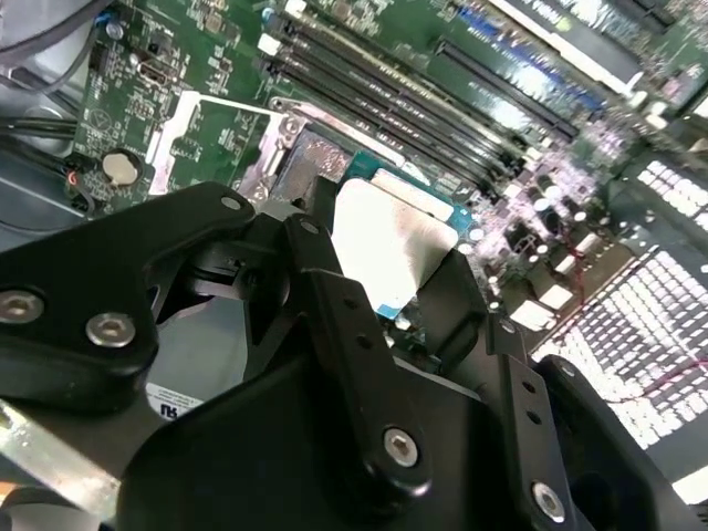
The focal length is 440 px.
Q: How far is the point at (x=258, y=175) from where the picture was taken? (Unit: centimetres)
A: About 25.3 centimetres.
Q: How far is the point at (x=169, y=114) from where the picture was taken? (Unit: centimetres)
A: About 24.4 centimetres.
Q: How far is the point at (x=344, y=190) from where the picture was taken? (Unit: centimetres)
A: About 13.9 centimetres.
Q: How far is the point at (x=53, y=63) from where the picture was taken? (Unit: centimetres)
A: About 24.5 centimetres.
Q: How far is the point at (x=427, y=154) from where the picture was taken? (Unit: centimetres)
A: About 25.0 centimetres.
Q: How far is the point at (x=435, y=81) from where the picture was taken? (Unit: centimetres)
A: About 22.8 centimetres.
